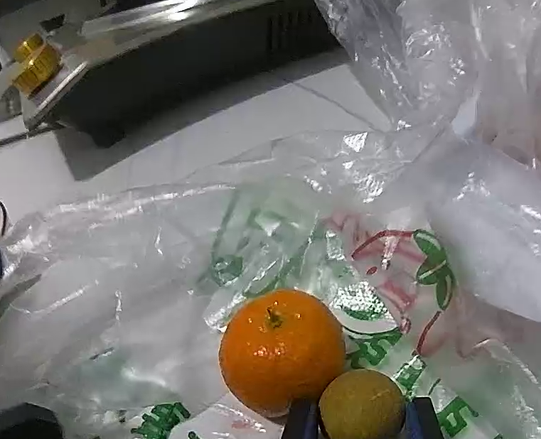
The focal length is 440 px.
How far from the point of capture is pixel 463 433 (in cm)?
11.1

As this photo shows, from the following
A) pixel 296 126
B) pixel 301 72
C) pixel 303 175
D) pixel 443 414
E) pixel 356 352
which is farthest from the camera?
pixel 301 72

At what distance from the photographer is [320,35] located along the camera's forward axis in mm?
395

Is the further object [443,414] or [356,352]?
[356,352]

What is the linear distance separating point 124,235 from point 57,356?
62mm

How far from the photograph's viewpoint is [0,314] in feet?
0.649

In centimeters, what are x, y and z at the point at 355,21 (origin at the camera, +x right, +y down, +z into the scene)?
(5.4, -14.5, 29.1)

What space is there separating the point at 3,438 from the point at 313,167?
13.6 centimetres

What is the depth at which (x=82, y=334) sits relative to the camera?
0.177m

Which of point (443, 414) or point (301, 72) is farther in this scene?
point (301, 72)

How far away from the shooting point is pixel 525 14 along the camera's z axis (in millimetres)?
167

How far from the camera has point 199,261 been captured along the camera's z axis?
0.600 ft

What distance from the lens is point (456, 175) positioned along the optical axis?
0.386ft

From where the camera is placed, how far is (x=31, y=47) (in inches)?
17.27

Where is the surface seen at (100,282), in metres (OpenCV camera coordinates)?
(-0.076, 0.025, 0.183)

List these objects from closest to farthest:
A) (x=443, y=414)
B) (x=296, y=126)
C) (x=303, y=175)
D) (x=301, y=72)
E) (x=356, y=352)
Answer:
(x=443, y=414) < (x=356, y=352) < (x=303, y=175) < (x=296, y=126) < (x=301, y=72)

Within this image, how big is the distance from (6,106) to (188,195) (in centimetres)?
59.3

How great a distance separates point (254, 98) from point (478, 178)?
263 millimetres

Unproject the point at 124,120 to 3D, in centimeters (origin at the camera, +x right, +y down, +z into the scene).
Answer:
(-12.1, -8.3, 34.0)

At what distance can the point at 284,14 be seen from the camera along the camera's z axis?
0.344 m

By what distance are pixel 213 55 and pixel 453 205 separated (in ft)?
0.908

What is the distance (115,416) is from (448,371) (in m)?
0.121
